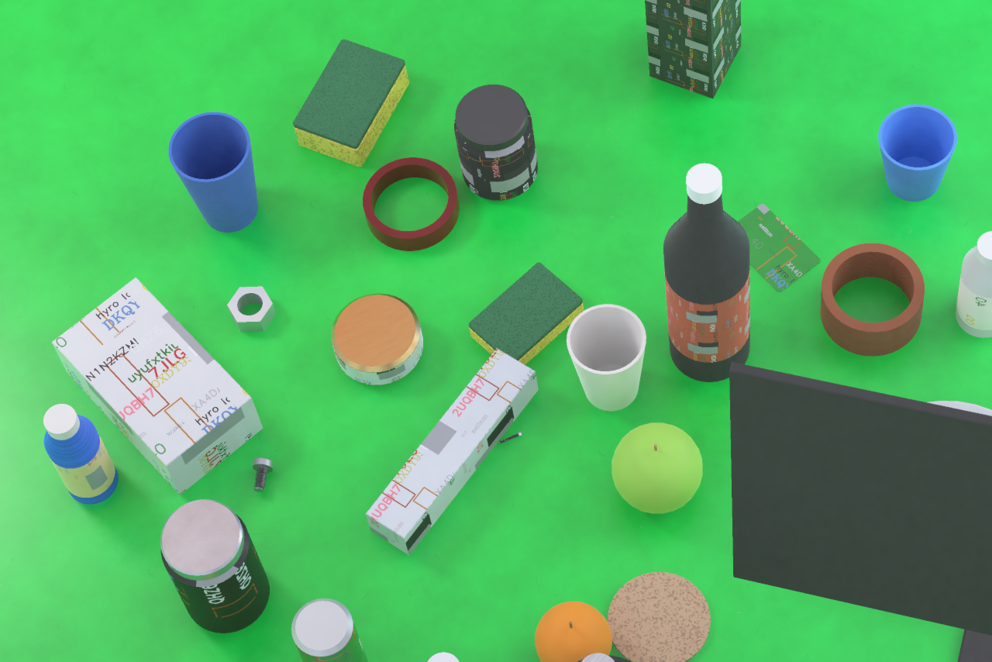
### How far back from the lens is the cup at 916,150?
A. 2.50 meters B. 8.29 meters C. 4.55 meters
A.

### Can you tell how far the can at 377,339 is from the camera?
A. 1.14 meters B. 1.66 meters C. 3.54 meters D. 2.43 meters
D.

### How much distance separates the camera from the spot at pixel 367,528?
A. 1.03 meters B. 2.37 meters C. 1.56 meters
B.

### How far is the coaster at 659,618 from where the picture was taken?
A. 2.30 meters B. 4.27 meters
A.

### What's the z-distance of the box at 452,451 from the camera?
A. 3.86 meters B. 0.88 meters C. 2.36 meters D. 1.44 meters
C.

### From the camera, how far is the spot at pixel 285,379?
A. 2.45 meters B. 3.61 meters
A.

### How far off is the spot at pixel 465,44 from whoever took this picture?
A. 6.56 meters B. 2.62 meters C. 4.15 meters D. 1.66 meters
B.

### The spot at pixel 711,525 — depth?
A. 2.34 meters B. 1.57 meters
A.

